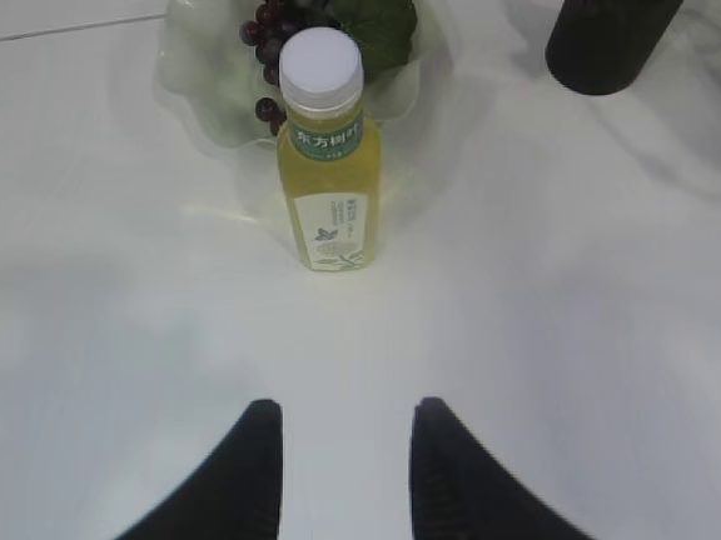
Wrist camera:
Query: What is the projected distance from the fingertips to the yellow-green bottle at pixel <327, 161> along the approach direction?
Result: 9.3 inches.
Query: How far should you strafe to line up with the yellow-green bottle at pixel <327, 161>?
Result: 0.3 inches left.
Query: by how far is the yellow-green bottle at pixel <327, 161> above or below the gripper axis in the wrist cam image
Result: 0.5 inches up.
